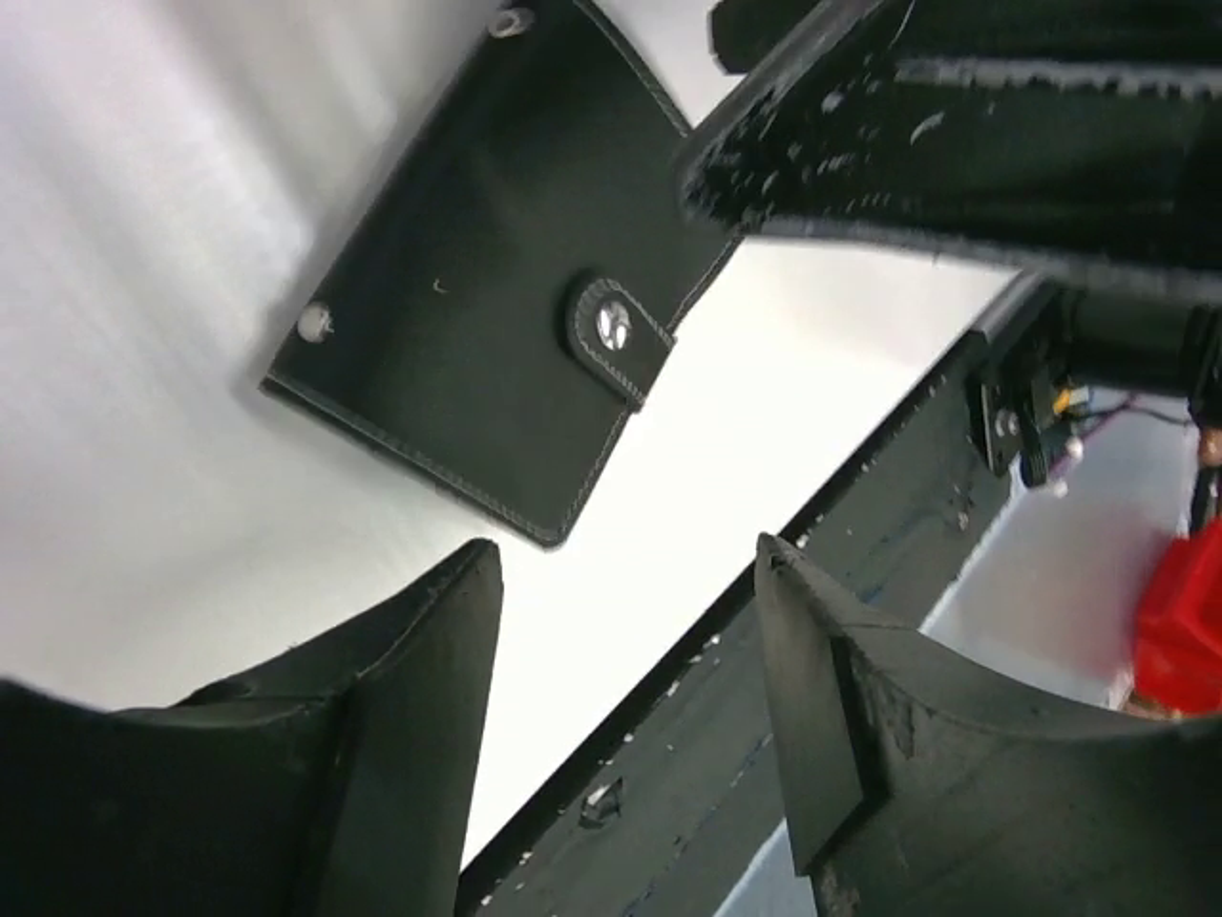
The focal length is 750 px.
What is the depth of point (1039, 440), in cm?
38.7
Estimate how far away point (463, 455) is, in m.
0.161
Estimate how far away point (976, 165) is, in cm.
9.6
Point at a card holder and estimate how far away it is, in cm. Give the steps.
Pixel: (485, 335)
Opposite edges: (409, 465), (644, 67)
Apparent span = √((644 − 409)² + (465 − 67)²) = 462 px
Real span ≈ 10.3 cm
Depth = focal length × real span / apparent span = 750 × 10.3 / 462 = 16.7 cm
